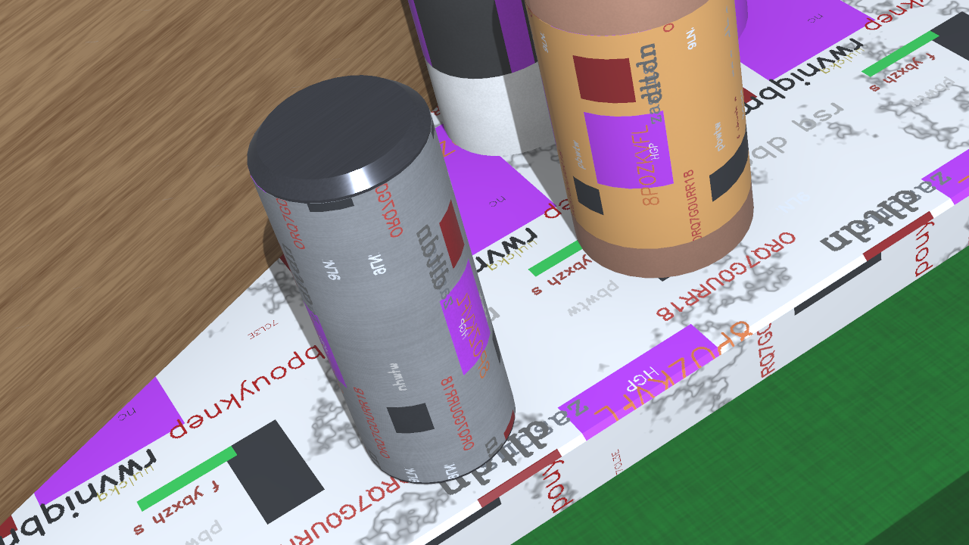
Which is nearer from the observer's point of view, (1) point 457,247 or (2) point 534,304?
(1) point 457,247

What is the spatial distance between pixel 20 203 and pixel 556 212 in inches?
7.90

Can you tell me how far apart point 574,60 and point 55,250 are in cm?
18.5

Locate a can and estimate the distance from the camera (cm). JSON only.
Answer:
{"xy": [386, 273], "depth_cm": 39.4}

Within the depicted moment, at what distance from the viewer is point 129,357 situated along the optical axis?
1.687ft

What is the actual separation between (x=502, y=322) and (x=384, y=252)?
0.129m

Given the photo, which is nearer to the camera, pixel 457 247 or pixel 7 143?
pixel 457 247

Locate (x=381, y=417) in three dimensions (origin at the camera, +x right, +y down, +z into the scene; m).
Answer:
(-0.032, 0.045, 0.439)

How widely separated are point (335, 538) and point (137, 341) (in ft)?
0.378

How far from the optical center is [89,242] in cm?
48.2

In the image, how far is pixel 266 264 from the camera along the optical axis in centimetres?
55.6

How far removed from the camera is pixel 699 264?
50.8cm

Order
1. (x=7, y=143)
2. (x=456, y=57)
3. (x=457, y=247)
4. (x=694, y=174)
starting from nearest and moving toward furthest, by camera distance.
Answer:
(x=457, y=247), (x=7, y=143), (x=694, y=174), (x=456, y=57)

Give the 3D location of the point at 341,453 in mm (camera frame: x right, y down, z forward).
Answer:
(-49, 62, 482)

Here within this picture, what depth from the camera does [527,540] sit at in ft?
3.961

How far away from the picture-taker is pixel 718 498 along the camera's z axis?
3.930 ft

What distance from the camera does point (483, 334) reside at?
0.436 metres

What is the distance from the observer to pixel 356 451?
0.481 meters
